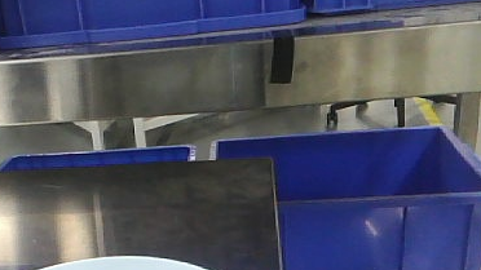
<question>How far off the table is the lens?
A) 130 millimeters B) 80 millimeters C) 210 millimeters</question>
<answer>C) 210 millimeters</answer>
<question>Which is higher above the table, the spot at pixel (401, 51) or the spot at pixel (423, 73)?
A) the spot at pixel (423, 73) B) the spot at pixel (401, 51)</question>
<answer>B) the spot at pixel (401, 51)</answer>
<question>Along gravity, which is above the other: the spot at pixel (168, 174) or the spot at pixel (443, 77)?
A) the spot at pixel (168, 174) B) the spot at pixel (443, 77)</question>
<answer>B) the spot at pixel (443, 77)</answer>
